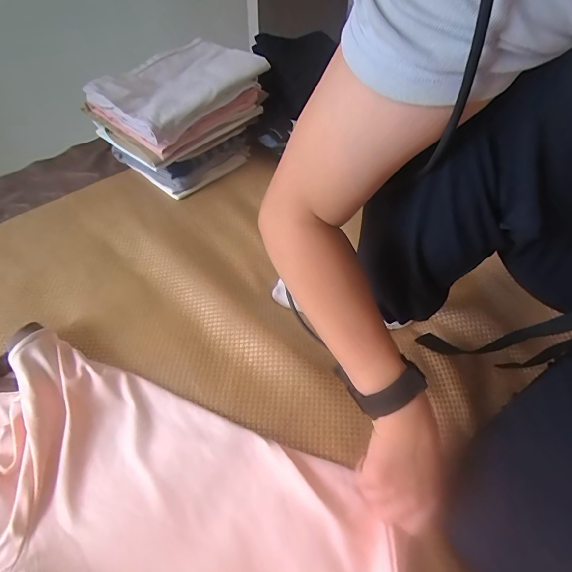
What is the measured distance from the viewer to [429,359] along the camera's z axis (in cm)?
49.5

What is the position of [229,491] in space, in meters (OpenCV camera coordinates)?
(-0.058, 0.212, 0.375)

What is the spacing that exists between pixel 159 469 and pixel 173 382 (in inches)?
3.99

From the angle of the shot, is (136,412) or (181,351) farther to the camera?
(181,351)

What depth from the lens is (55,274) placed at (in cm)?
54.9

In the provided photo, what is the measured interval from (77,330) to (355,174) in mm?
442

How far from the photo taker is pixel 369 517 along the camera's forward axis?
360mm

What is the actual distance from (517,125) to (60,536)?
49.4 centimetres

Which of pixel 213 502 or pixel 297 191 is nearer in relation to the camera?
pixel 297 191

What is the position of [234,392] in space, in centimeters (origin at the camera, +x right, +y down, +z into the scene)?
(-6.4, 13.1, 44.8)

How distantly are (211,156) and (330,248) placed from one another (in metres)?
0.47

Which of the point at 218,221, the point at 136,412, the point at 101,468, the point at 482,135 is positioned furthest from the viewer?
the point at 218,221

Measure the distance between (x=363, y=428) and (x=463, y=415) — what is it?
135 mm

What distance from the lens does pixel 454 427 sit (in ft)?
1.48

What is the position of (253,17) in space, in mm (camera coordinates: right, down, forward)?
(-134, -1117, 1515)

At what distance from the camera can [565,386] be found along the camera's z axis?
0.35m

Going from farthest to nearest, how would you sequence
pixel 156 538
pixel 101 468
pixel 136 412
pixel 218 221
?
pixel 218 221 > pixel 136 412 > pixel 101 468 > pixel 156 538

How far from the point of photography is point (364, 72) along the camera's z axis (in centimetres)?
20.0

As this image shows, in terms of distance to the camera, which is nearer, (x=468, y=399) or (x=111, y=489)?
(x=111, y=489)

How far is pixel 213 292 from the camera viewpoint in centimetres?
53.0

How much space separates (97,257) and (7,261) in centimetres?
13.2

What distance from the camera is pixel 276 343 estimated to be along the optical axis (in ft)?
1.56

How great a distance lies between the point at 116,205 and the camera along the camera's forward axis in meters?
0.64
